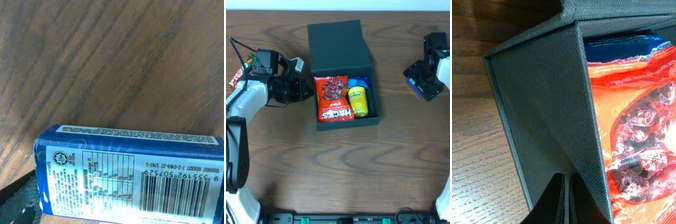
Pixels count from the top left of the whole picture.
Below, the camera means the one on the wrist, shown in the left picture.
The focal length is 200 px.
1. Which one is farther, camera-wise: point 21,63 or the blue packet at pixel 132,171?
point 21,63
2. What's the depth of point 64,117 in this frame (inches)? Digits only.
4.0
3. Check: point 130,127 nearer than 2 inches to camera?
nope
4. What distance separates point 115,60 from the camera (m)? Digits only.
0.087
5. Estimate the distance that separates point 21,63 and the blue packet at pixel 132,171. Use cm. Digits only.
7.1
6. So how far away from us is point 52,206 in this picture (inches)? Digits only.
3.5
